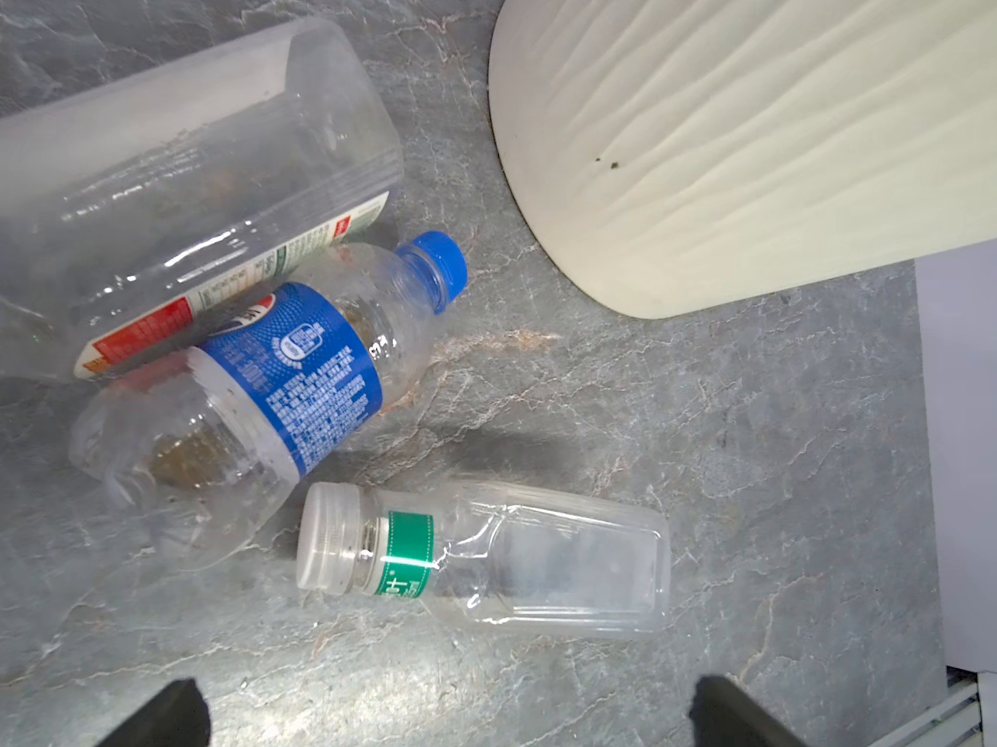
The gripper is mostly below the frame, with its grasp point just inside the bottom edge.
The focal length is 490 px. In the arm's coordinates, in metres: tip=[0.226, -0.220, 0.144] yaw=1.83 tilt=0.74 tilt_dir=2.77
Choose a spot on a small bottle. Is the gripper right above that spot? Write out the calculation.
Small bottle: at (486, 560)
Going straight down, the gripper lands at: (283, 592)
Offset right in the picture ≈ 0.070 m
Offset up in the picture ≈ 0.014 m
Picture right, in the arm's axes = (cos(yaw), sin(yaw)) = (cos(1.83), sin(1.83)) = (-0.256, 0.967)
Picture up, in the arm's axes = (-sin(yaw), cos(yaw)) = (-0.967, -0.256)
Move = offset right × picture right + offset up × picture up = 0.070 × (-0.256, 0.967) + 0.014 × (-0.967, -0.256) = (-0.031, 0.064) m
New position = tip + move = (0.226, -0.220) + (-0.031, 0.064) = (0.195, -0.156) m
Length of the move = √((-0.031)² + 0.064²) = 0.071 m
Lined up (within 0.02 m)? 0.071 ≥ 0.02, so no
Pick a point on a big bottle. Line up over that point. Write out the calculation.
Big bottle: at (154, 175)
Going straight down, the gripper lands at: (283, 592)
Offset right in the picture ≈ -0.054 m
Offset up in the picture ≈ 0.126 m
Picture right, in the arm's axes = (cos(yaw), sin(yaw)) = (cos(1.83), sin(1.83)) = (-0.256, 0.967)
Picture up, in the arm's axes = (-sin(yaw), cos(yaw)) = (-0.967, -0.256)
Move = offset right × picture right + offset up × picture up = -0.054 × (-0.256, 0.967) + 0.126 × (-0.967, -0.256) = (-0.108, -0.084) m
New position = tip + move = (0.226, -0.220) + (-0.108, -0.084) = (0.118, -0.304) m
Length of the move = √((-0.108)² + (-0.084)²) = 0.137 m
Lined up to begin with (within 0.02 m)? 0.137 ≥ 0.02, so no
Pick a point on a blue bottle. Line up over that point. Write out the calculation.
Blue bottle: at (276, 379)
Going straight down, the gripper lands at: (283, 592)
Offset right in the picture ≈ -0.018 m
Offset up in the picture ≈ 0.073 m
Picture right, in the arm's axes = (cos(yaw), sin(yaw)) = (cos(1.83), sin(1.83)) = (-0.256, 0.967)
Picture up, in the arm's axes = (-sin(yaw), cos(yaw)) = (-0.967, -0.256)
Move = offset right × picture right + offset up × picture up = -0.018 × (-0.256, 0.967) + 0.073 × (-0.967, -0.256) = (-0.066, -0.036) m
New position = tip + move = (0.226, -0.220) + (-0.066, -0.036) = (0.160, -0.256) m
Length of the move = √((-0.066)² + (-0.036)²) = 0.075 m
Lined up to begin with (within 0.02 m)? 0.075 ≥ 0.02, so no
